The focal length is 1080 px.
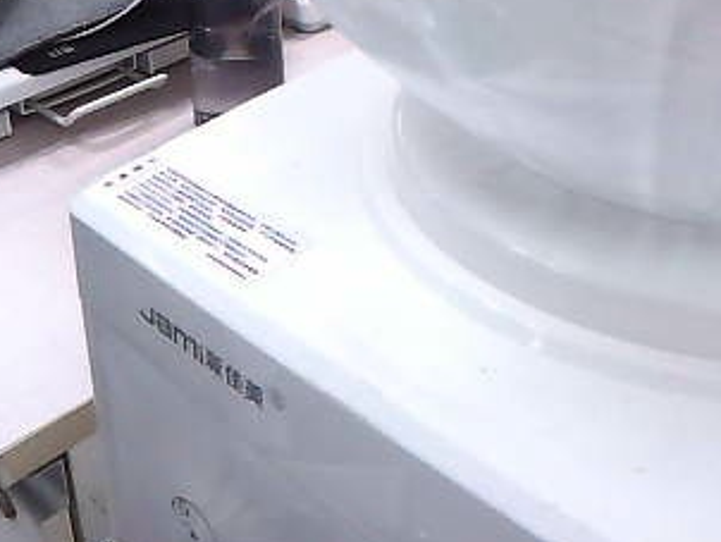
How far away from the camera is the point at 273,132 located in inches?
15.41

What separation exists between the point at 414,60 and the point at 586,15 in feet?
0.176

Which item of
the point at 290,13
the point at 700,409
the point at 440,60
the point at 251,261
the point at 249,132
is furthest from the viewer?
the point at 290,13

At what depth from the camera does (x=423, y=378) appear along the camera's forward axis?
294 mm

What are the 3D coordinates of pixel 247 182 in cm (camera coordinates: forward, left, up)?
(36.4, 3.8, 3.0)

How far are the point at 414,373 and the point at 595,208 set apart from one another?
0.235ft

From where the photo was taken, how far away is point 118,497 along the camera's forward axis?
1.415ft

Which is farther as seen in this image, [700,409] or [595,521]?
[700,409]

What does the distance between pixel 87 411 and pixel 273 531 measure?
261 millimetres

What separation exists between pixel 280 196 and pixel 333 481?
0.097 metres

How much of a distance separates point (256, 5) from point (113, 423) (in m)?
0.414

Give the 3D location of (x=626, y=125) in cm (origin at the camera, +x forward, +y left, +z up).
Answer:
(25.0, -5.9, 3.3)

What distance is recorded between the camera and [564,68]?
23.8 cm

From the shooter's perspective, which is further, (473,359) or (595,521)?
(473,359)

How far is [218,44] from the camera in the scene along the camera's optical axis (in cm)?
75.2

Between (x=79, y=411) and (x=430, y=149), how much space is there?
308 millimetres

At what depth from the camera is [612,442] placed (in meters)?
0.278

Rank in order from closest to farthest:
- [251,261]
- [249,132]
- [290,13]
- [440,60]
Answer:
[440,60]
[251,261]
[249,132]
[290,13]

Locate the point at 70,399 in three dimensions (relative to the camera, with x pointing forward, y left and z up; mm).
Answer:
(578, 155, -69)

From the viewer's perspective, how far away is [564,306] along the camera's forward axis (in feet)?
1.004

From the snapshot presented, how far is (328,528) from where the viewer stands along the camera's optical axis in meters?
0.322

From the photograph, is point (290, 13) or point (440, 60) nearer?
point (440, 60)

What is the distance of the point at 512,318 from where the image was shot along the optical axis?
30.8 centimetres
